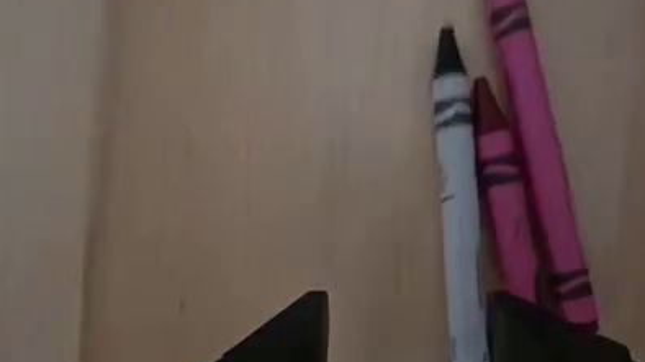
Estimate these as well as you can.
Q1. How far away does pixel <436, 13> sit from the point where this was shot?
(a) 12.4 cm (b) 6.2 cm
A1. a

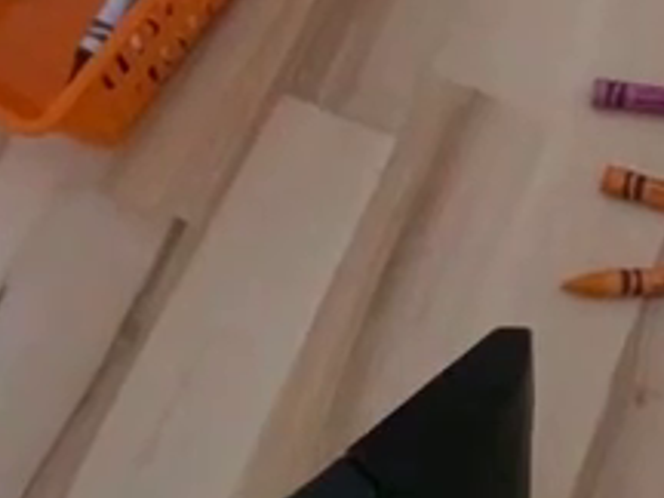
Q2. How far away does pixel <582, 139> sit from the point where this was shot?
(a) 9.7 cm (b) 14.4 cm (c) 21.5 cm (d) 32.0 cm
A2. d

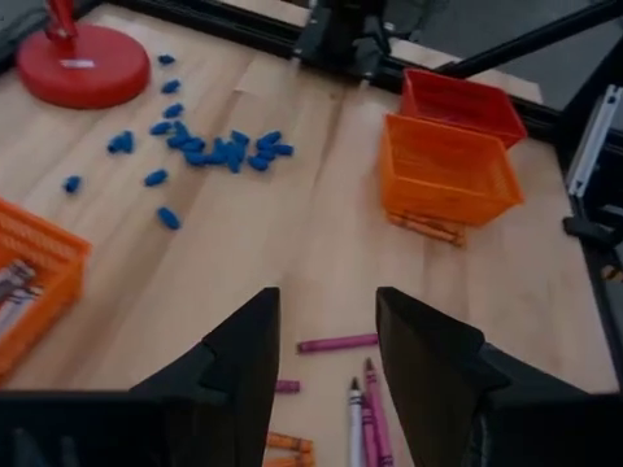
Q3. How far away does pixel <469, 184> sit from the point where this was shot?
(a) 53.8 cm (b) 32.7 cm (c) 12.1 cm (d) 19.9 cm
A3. a

